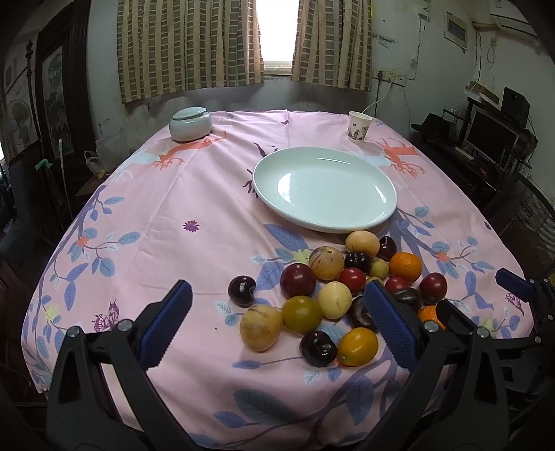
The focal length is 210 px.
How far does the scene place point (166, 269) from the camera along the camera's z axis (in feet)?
0.812

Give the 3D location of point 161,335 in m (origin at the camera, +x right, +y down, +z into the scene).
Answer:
(-0.049, 0.049, 0.071)

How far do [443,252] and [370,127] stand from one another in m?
0.577

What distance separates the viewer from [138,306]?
0.662 feet

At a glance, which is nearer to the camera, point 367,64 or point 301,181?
point 301,181

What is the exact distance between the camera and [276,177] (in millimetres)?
395

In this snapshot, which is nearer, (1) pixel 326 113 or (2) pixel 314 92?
(1) pixel 326 113

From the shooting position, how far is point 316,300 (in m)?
0.205

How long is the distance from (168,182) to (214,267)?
247mm

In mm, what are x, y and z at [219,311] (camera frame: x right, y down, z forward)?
(-63, 100, 213)

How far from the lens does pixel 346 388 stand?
0.430 feet

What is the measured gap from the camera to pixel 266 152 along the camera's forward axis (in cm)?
49.3

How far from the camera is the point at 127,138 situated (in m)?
1.169

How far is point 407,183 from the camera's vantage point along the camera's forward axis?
41.3 cm

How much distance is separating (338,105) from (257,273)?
1.265 m

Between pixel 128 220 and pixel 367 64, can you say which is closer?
pixel 128 220

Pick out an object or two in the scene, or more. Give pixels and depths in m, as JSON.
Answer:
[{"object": "paper cup", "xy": [359, 126], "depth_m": 0.542}, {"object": "lidded pale jar", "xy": [190, 124], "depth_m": 0.540}]

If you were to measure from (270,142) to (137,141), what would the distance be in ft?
3.980
